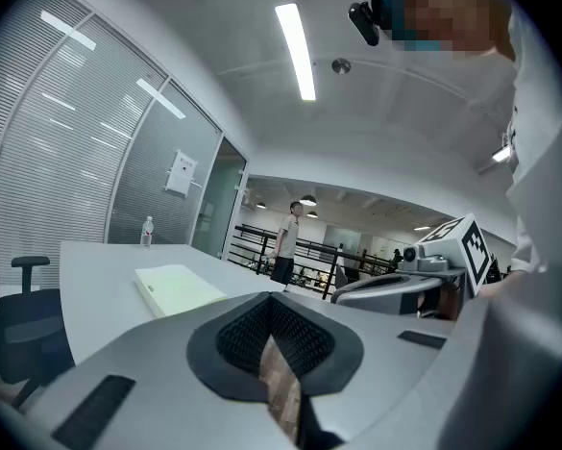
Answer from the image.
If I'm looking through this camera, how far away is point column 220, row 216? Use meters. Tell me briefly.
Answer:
Point column 220, row 216 sits about 2.48 m away.
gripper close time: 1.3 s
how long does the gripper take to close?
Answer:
The gripper takes 1.3 s to close.
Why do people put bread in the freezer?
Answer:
Freezing slows staling and mold, so the bread keeps much longer.
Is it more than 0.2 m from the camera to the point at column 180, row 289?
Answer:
yes
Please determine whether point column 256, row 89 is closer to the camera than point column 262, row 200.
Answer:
yes
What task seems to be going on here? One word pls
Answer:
Unclear
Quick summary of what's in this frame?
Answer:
A fisheye view over a gripper in an office, with a white table, glass partitions with blinds, and a person standing by a dark railing in the background.
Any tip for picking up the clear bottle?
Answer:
Grip gently around the middle, keep upright
